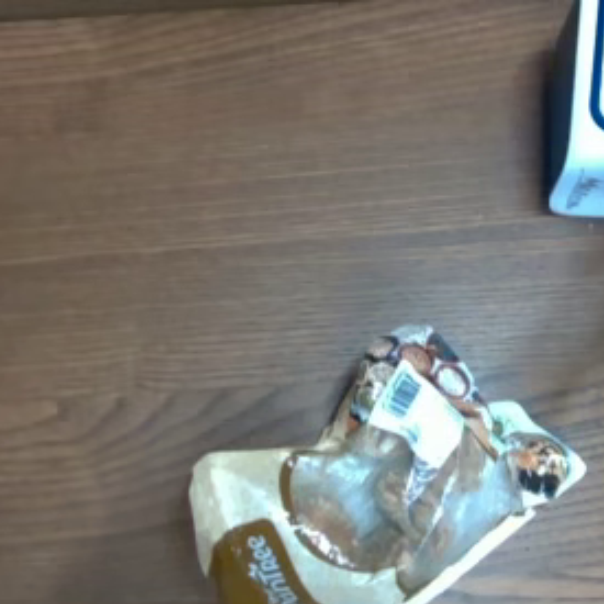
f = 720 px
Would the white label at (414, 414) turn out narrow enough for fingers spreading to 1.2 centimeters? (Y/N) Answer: N.
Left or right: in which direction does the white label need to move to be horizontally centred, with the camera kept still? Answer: left
